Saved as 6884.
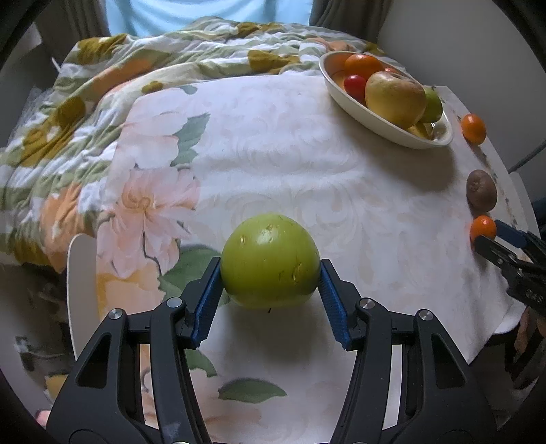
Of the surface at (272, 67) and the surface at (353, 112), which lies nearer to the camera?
the surface at (353, 112)
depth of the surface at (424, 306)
12.8 centimeters
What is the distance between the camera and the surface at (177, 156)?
17.0 centimeters
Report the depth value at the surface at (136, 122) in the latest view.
18.8 centimeters
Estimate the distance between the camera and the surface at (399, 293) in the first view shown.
13.3 centimeters
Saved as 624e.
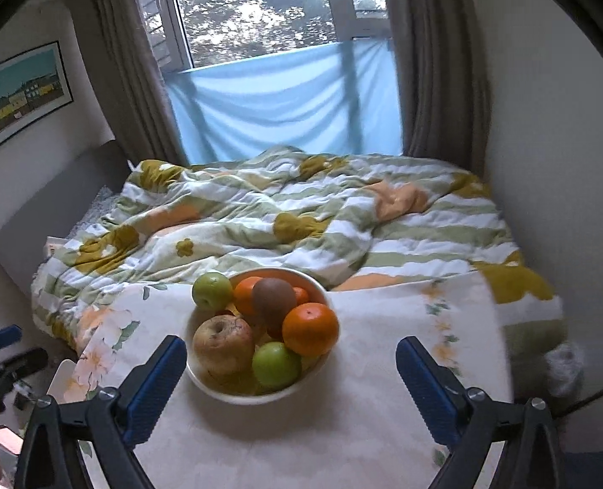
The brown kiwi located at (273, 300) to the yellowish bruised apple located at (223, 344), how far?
7.4 centimeters
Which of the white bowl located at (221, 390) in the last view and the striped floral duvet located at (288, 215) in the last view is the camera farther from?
the striped floral duvet
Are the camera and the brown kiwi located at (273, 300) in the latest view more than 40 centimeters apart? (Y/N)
N
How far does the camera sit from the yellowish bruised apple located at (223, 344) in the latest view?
24.5 centimeters
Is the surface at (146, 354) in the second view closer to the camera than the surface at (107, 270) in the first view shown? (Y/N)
N
